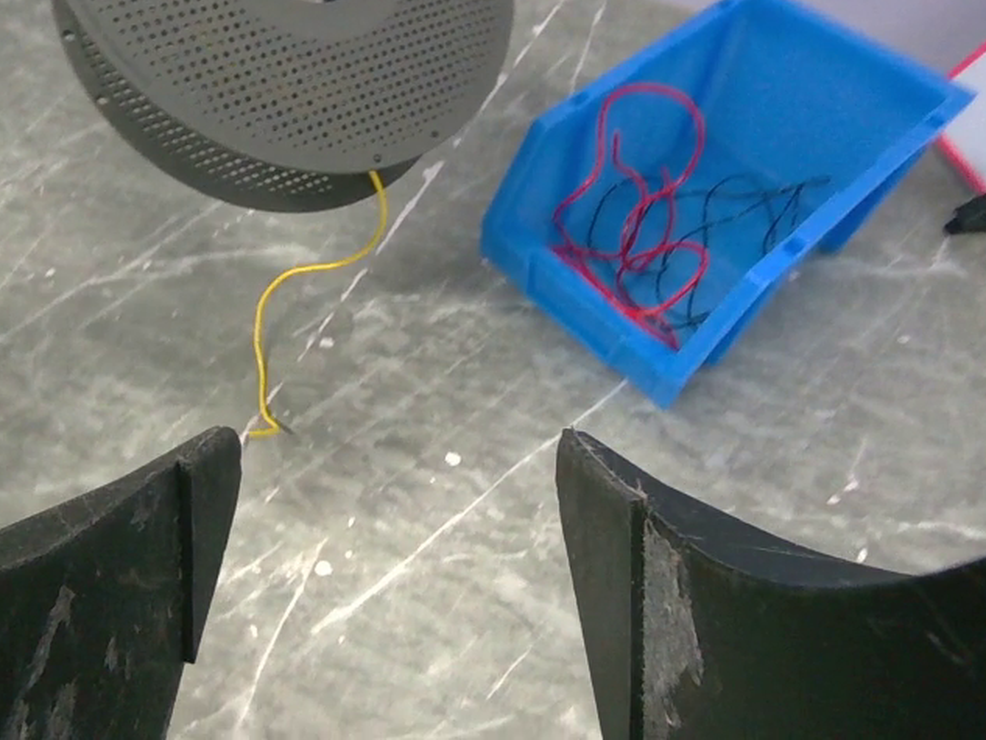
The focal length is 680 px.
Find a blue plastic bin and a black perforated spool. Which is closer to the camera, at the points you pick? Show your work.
Blue plastic bin: pixel (826, 112), depth ≈ 43.5 cm
Black perforated spool: pixel (271, 92), depth ≈ 26.8 cm
Compare the depths: 26.8 < 43.5
Closer: black perforated spool
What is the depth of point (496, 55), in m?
0.310
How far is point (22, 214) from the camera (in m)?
0.493
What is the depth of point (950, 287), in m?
0.449
